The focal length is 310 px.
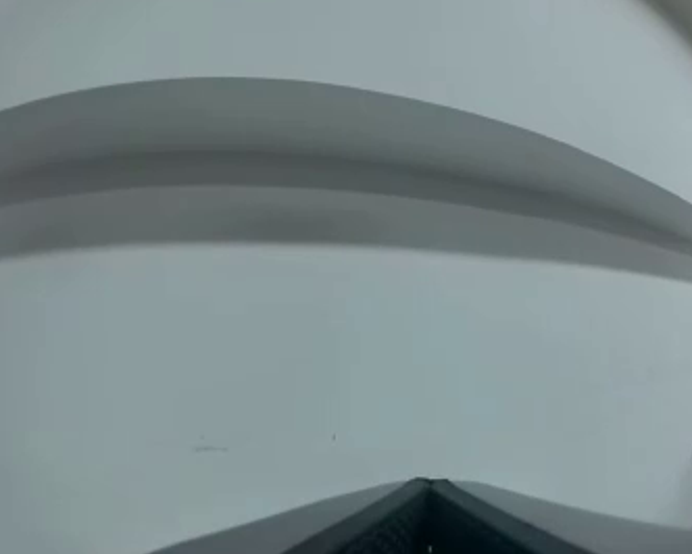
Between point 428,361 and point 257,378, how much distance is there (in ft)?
0.833

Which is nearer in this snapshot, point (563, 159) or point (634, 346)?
point (563, 159)

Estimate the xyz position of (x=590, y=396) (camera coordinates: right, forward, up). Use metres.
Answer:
(0.503, 0.493, -0.239)

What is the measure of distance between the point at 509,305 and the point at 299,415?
15.70 inches

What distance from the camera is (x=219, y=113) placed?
40.2 centimetres

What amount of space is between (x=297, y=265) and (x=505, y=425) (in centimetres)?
43.6

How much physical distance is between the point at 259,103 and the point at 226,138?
9.4 centimetres

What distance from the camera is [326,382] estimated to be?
17.07 inches

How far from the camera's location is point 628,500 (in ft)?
1.460

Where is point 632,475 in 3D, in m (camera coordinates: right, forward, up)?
(0.682, 0.463, -0.472)

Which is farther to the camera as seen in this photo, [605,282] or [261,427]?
[605,282]

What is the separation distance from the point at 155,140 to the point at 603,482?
41.66 inches

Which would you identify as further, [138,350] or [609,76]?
[609,76]

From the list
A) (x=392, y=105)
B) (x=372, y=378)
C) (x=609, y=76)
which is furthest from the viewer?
(x=609, y=76)

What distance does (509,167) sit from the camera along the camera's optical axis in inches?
19.88

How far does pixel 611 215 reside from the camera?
61.9 centimetres

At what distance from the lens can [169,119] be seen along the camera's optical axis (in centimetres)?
40.0

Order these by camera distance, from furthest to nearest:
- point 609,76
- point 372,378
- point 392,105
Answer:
point 609,76 > point 372,378 > point 392,105

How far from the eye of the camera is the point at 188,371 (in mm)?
411

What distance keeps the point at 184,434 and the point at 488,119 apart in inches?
23.61

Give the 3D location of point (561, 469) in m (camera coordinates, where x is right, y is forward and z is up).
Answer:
(0.412, 0.446, -0.374)

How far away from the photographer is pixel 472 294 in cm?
50.0

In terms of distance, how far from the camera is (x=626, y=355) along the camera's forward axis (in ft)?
1.753
